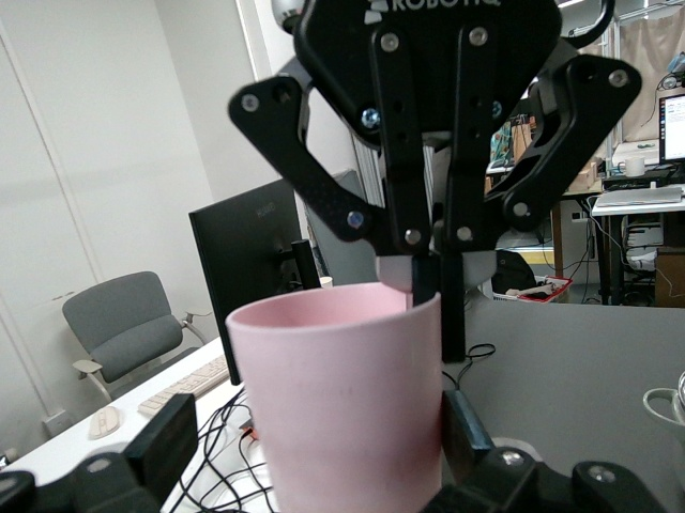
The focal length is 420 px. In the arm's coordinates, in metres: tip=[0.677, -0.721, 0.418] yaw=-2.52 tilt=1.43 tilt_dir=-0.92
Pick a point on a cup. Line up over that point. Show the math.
Cup: at (338, 363)
Where the gripper would land: (320, 417)
Error right in the picture ≈ 0.018 m
Error up in the picture ≈ -0.042 m (as if seen from straight overhead; perspective puts the point's pixel above the landing spot)
Picture right, in the arm's axes = (cos(yaw), sin(yaw)) = (cos(-2.52), sin(-2.52)) = (-0.813, -0.582)
Picture up, in the arm's axes = (-sin(yaw), cos(yaw)) = (0.582, -0.813)
Move = error right · picture right + error up · picture up = 0.018 · (-0.813, -0.582) + (-0.042) · (0.582, -0.813) = (-0.039, 0.024) m
Goal = tip + move = (0.677, -0.721) + (-0.039, 0.024) = (0.638, -0.697) m
Distance to move = √((-0.039)² + 0.024²) = 0.046 m
Lined up before moving (within 0.02 m)? 0.046 ≥ 0.02, so no
